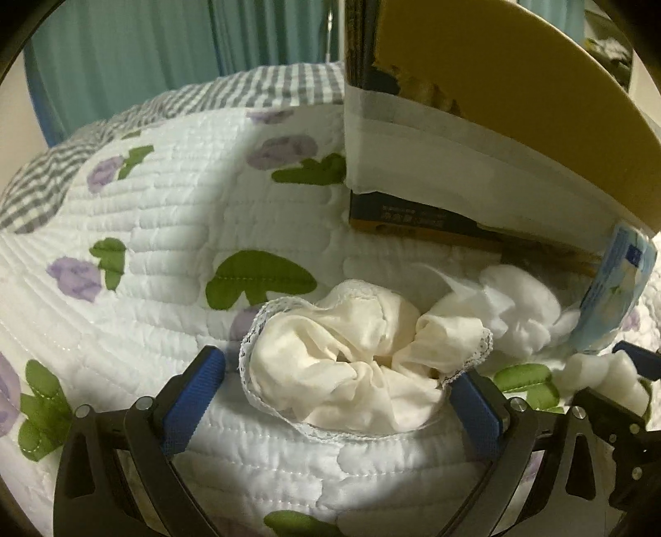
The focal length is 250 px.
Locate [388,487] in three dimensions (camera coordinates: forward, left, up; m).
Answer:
(0.068, -0.022, -0.076)

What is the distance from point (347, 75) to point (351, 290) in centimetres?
7.4

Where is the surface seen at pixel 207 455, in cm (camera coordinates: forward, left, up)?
(7.4, 4.7, -6.9)

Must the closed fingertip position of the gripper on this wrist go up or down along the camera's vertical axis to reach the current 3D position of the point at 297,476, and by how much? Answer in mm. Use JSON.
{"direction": "down", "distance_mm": 36}

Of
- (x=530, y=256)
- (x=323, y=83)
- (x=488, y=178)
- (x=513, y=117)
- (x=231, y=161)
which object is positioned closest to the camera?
(x=513, y=117)

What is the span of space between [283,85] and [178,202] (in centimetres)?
21.6

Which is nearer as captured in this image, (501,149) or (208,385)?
(501,149)

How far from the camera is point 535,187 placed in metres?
0.07

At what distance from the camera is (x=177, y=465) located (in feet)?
0.23

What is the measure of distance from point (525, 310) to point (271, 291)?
0.11 metres

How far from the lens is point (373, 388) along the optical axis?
75 mm

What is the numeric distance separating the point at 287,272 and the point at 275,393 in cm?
5.5

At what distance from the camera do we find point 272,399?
7.9cm

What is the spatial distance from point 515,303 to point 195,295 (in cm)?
14.0

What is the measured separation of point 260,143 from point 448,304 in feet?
0.53

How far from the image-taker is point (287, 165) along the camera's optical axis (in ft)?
0.48

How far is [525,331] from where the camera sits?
3.03 inches

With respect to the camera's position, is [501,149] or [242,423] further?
[242,423]

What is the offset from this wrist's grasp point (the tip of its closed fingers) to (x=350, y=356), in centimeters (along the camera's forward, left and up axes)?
(-4.7, -0.8, 0.8)

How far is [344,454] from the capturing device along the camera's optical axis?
7.4 centimetres

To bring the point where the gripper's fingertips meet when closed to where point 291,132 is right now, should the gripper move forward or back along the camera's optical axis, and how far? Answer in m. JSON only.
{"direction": "forward", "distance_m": 0.040}

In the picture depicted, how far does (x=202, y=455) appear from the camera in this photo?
74 mm

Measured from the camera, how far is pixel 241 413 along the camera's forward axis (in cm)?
8.5

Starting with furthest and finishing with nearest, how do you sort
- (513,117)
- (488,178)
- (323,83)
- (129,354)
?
(323,83) → (129,354) → (488,178) → (513,117)

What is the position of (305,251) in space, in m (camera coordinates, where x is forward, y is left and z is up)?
(0.118, 0.011, 0.013)

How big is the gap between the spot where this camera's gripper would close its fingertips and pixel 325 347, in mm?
49

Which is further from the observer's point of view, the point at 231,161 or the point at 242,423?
the point at 231,161
